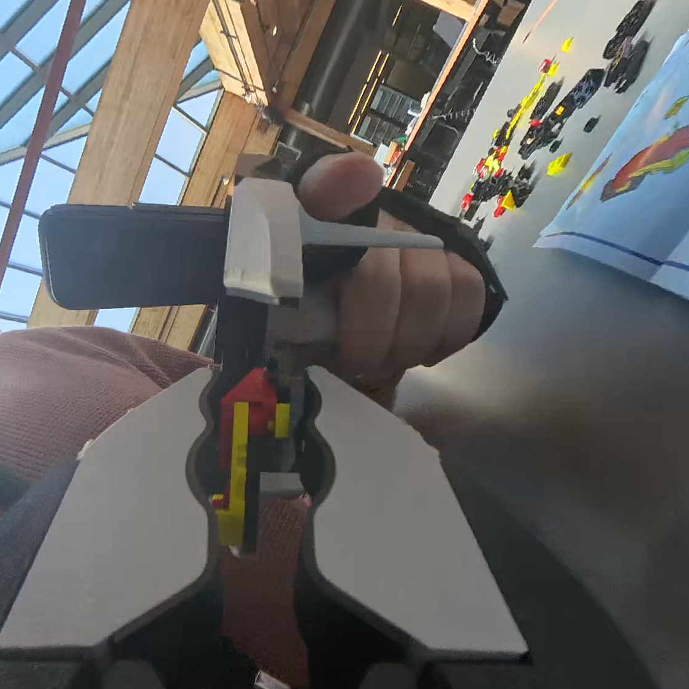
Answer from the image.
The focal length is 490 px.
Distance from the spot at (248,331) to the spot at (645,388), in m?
0.124 m.
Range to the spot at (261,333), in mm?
175 mm.
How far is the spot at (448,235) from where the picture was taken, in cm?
22.2 cm.
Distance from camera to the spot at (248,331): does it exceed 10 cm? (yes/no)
Yes.
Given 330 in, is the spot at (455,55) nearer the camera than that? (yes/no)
Yes.
